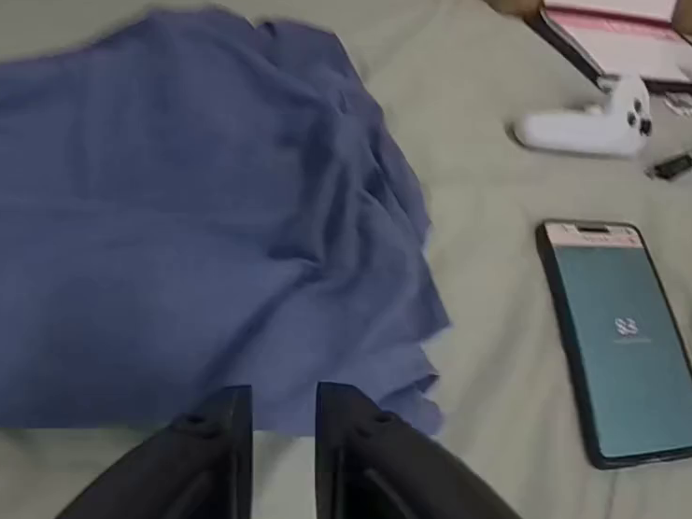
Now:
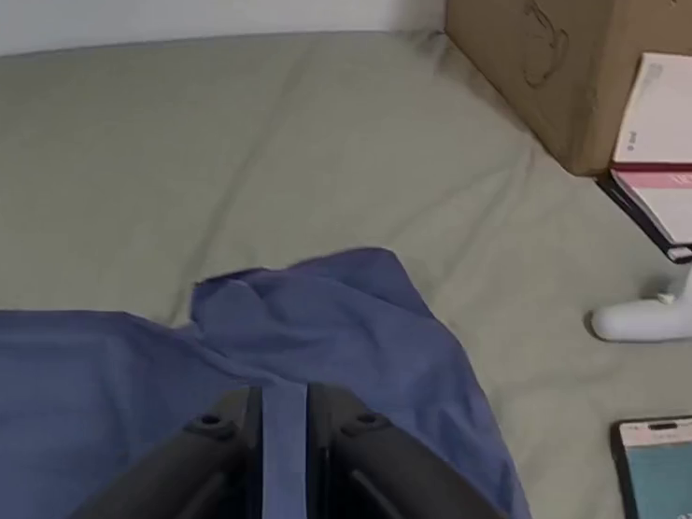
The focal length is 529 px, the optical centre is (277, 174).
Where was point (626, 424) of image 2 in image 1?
[553, 224]
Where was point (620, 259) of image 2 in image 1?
[546, 79]
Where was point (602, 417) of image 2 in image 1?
[528, 216]
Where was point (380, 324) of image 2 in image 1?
[288, 114]
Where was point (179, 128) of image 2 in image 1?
out of view
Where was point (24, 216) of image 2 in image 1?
out of view
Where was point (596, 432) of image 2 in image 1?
[521, 230]
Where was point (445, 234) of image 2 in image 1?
[364, 51]
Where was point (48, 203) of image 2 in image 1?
out of view
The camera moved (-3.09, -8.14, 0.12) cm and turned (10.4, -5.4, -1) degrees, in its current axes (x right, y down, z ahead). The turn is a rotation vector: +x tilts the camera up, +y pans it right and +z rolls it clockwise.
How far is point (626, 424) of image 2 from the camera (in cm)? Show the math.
Same point in image 1: (553, 224)
Lens distortion: too large to triangulate
Depth by eye ≈ 28.7 cm
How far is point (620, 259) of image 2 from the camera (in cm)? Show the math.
Same point in image 1: (546, 79)
Lens distortion: too large to triangulate
Depth by eye ≈ 43.5 cm
